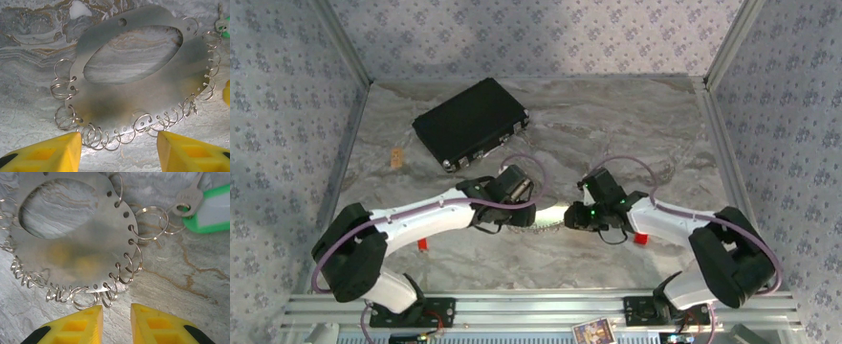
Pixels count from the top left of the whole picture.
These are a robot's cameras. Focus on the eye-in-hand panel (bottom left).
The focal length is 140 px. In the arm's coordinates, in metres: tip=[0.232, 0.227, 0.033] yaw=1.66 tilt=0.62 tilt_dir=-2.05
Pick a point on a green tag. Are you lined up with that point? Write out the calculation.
Green tag: pixel (214, 209)
Spot straight below the gripper: (129, 300)
Offset right in the picture ≈ 0.052 m
Offset up in the picture ≈ 0.062 m
Picture right, in the arm's axes = (cos(yaw), sin(yaw)) = (cos(1.66), sin(1.66)) = (-0.089, 0.996)
Picture up, in the arm's axes = (-sin(yaw), cos(yaw)) = (-0.996, -0.089)
Move = offset right * picture right + offset up * picture up = 0.052 * (-0.089, 0.996) + 0.062 * (-0.996, -0.089) = (-0.066, 0.046) m
Target = tip + move = (0.232, 0.227) + (-0.066, 0.046) = (0.166, 0.273) m
Distance to move = sqrt((-0.066)^2 + 0.046^2) = 0.080 m
Lined up (within 0.02 m)? 0.080 >= 0.02, so no
